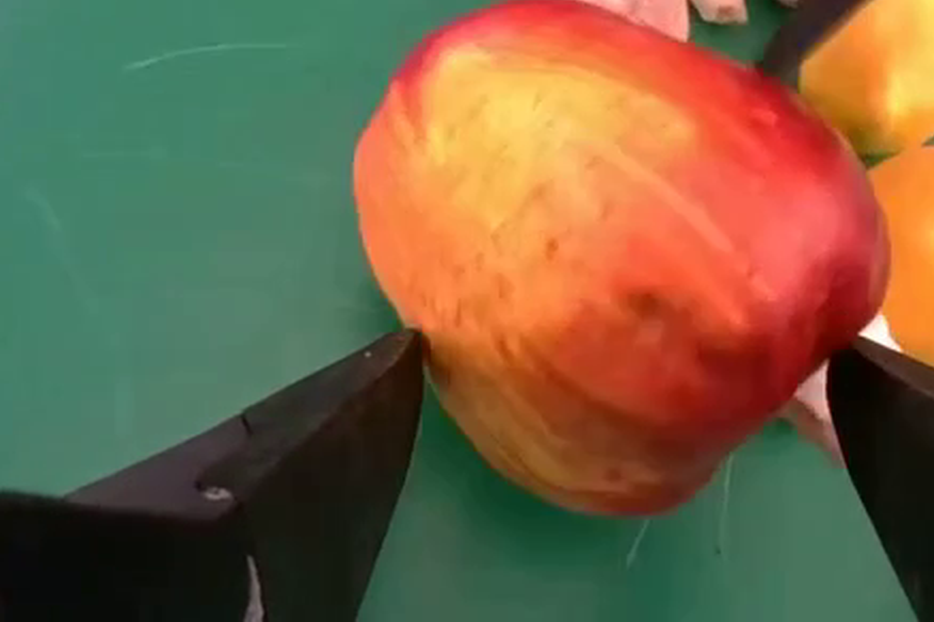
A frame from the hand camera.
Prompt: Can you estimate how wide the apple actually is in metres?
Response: 0.073

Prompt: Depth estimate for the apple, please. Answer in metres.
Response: 0.086

